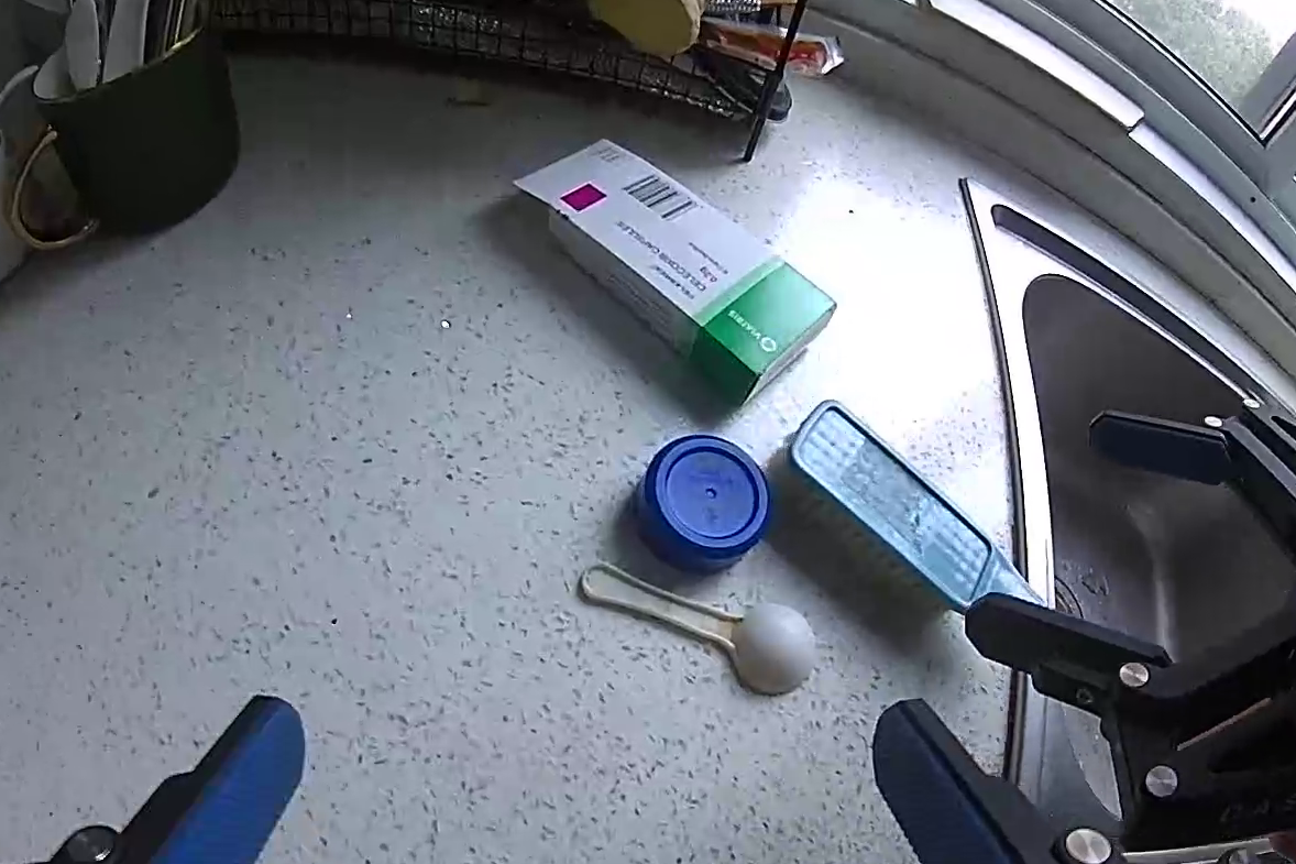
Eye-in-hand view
Q1. Before grasping, the arm should get the light-blue scrubbing brush @ [899, 509] into the image centre. Should the camera yaw left or right?
A1. right

Q2. If the aim is to nudge the blue round lid @ [703, 503] so it ends up further from the dark utensil cup @ [145, 118], should the gripper contact the blue round lid @ [703, 503] on its right or left side from the camera's perspective?
A2. left

Q3. Which is nearer the left edge of the frame, the blue round lid @ [703, 503] or the dark utensil cup @ [145, 118]?
A3. the dark utensil cup

Q4. If a loop walks image rows from top to bottom, which of the dark utensil cup @ [145, 118] or the small white plastic spoon @ [717, 619] does it hit last?
A4. the small white plastic spoon

Q5. For the longest reach from an image edge to the light-blue scrubbing brush @ [899, 509], should the arm enter from the left or right edge?
A5. left

